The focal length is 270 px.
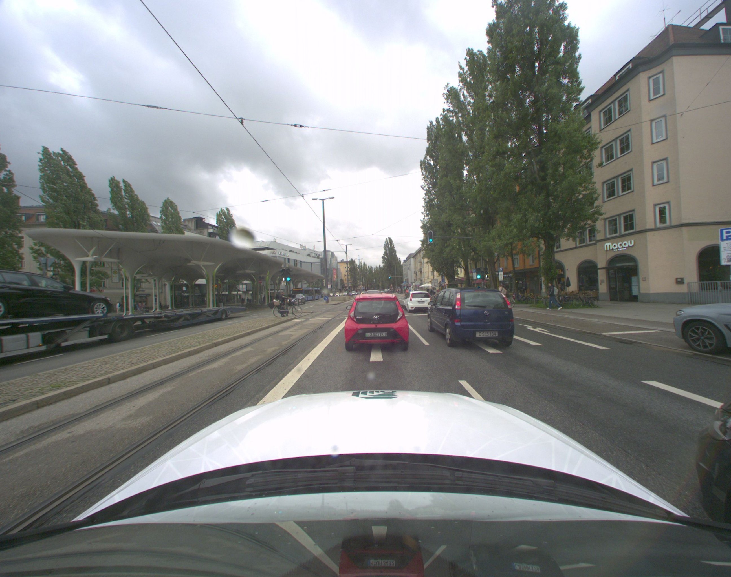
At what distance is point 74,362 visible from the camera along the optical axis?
22.5 ft

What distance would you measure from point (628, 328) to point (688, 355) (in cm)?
411

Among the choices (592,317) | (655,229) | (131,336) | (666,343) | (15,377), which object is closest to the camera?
(15,377)

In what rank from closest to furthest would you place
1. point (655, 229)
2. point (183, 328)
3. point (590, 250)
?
point (183, 328), point (655, 229), point (590, 250)

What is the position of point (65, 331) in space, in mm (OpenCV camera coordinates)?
(-9726, 1402, 8703)

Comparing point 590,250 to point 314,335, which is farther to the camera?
point 590,250

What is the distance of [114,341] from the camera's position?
10.4 m

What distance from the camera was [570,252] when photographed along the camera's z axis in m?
28.5

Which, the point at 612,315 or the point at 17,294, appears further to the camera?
the point at 612,315

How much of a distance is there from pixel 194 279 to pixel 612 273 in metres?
70.1

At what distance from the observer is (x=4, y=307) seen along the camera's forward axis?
7303mm

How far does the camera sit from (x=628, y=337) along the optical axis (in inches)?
321

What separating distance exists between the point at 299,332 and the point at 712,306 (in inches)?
438

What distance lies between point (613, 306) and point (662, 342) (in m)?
14.3

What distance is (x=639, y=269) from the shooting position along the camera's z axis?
20051 mm

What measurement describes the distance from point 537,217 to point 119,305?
23371 mm

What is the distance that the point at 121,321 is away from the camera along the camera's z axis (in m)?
10.4

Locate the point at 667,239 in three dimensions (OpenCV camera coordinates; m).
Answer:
(20.42, -3.23, 18.82)

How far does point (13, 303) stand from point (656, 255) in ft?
105

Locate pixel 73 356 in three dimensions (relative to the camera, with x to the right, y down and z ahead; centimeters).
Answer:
(-839, 194, 772)

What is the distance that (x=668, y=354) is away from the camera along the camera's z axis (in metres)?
6.13

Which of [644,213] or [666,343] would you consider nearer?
[666,343]

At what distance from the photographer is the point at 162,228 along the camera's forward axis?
6227 cm
